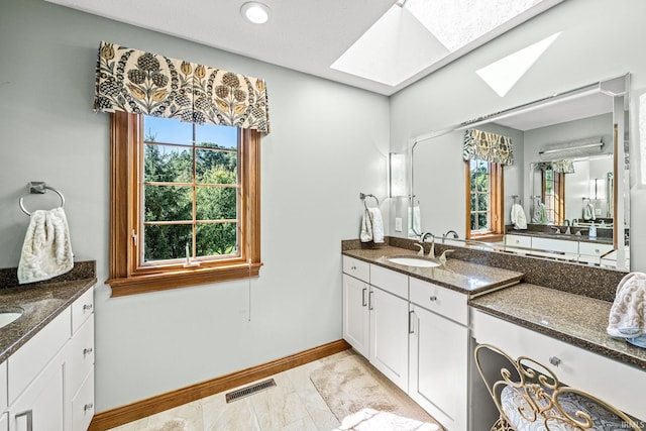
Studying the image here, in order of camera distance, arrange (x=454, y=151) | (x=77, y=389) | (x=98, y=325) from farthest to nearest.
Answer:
(x=454, y=151) > (x=98, y=325) > (x=77, y=389)

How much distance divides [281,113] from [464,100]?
1366 mm

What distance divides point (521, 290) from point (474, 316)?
0.40m

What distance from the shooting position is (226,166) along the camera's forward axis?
198 cm

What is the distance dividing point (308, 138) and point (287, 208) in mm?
600

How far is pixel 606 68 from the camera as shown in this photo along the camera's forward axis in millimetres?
1307

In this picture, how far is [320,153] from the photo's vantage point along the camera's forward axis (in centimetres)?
224

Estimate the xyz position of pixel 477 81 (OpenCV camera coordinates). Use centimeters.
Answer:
(107, -93, 185)

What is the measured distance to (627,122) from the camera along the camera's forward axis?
125 centimetres

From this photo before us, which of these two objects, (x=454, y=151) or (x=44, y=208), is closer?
(x=44, y=208)

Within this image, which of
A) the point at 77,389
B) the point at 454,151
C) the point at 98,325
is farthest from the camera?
the point at 454,151

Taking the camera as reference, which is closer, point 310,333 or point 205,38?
point 205,38

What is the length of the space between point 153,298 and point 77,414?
61 centimetres

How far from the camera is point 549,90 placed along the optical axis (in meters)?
1.50

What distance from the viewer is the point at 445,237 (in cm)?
215

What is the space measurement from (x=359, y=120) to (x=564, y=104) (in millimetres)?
1426

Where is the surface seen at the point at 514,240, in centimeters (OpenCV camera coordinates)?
(123, 16, 171)

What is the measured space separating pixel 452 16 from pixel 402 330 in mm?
2138

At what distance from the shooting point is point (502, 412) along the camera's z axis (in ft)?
3.37

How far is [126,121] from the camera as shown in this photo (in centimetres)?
160

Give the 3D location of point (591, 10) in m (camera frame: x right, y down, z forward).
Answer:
(1.35, -1.03, 1.34)

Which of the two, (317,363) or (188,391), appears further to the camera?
(317,363)

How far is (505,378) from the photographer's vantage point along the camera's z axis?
0.94 meters
